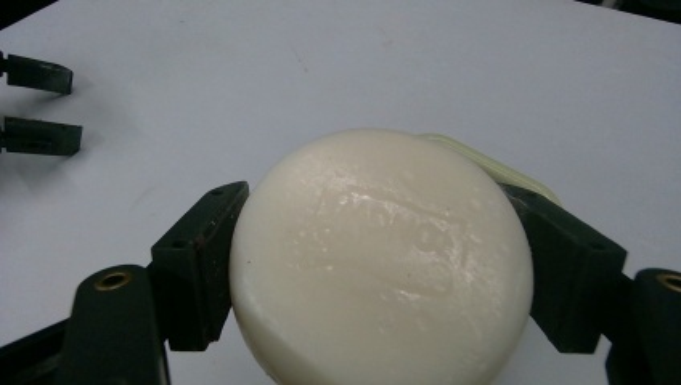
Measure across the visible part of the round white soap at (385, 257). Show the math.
Actual size: about 6.1 cm
Edges: (232, 257), (529, 257)
Apparent size = 529 - 232 = 297 px
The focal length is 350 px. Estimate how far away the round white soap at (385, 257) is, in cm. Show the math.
Depth = focal length * actual size / apparent size = 350 * 6.1 / 297 = 7.2 cm
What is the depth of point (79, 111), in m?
0.285
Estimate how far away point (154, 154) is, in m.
0.246
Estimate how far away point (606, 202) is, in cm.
18.7
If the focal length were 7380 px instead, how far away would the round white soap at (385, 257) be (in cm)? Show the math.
Depth = focal length * actual size / apparent size = 7380 * 6.1 / 297 = 151.6 cm
